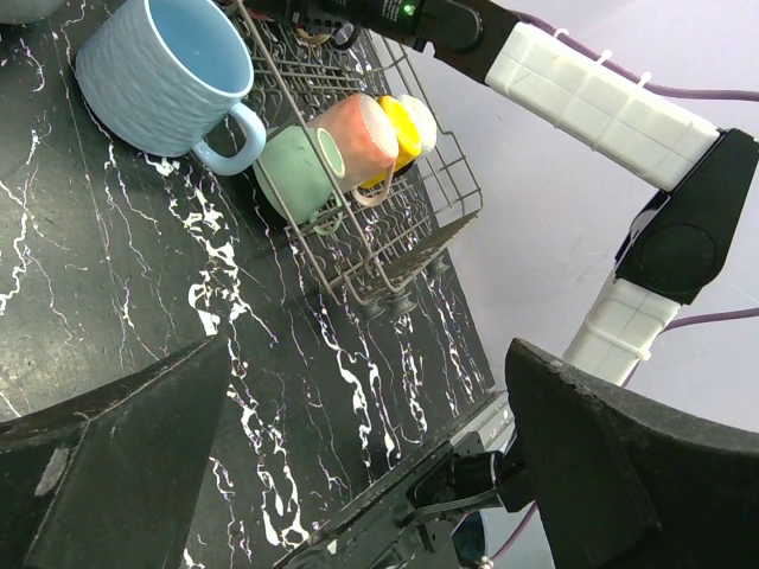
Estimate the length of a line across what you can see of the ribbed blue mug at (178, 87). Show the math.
Physical size ≈ 11.7 cm
Edge pixels: (81, 87), (250, 87)
Size in the image = 250 - 81 = 169 px
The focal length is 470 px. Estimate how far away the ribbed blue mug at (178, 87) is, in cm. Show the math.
Distance = focal length × physical size / size in the image = 470 × 11.7 / 169 = 32.5 cm
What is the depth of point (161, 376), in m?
0.106
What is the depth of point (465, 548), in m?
0.537
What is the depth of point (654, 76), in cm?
66.7
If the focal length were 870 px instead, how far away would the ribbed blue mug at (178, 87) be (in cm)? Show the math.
Distance = focal length × physical size / size in the image = 870 × 11.7 / 169 = 60.2 cm
